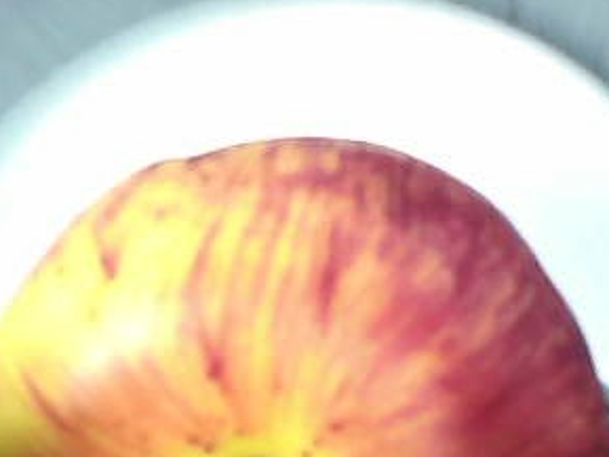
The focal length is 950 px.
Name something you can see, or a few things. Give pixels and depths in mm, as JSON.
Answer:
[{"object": "apple", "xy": [293, 426], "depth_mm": 93}]

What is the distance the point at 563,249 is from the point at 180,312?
16.6 cm

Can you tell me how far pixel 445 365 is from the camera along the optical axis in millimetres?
92

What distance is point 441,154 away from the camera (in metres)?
0.251

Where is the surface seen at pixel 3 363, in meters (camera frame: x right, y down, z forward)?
(-0.032, 0.014, 0.102)

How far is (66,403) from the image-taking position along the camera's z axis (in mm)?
95

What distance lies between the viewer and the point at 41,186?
25.8cm

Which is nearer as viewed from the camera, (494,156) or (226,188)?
(226,188)

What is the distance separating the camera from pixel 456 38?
240 mm

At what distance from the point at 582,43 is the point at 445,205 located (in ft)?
0.589

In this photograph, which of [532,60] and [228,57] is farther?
[228,57]

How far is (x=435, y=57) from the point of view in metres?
0.245

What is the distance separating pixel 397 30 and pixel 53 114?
9.5cm

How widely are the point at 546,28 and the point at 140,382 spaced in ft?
0.665

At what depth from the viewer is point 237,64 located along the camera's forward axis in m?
0.261

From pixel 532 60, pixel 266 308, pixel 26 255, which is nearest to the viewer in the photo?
pixel 266 308

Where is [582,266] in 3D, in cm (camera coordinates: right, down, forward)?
(6.9, 0.9, 23.7)

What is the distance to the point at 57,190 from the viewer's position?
258mm
